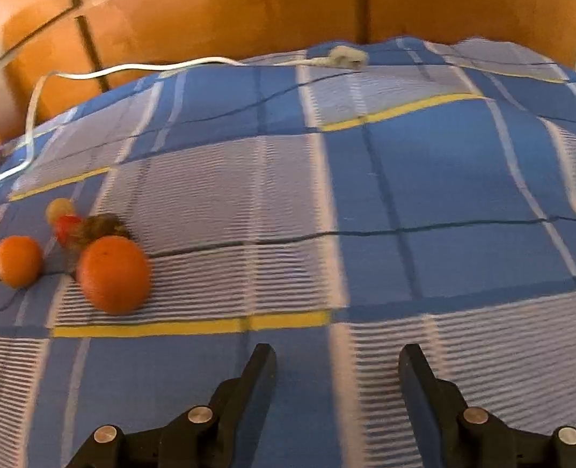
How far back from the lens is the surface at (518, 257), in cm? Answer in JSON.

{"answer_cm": 13.9}

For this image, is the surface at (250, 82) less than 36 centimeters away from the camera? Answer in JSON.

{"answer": true}

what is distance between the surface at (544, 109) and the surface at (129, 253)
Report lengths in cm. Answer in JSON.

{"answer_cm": 36.1}

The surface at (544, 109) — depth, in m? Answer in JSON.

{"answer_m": 0.236}

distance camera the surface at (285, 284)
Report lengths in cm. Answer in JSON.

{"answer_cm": 15.1}

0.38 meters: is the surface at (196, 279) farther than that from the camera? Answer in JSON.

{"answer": false}

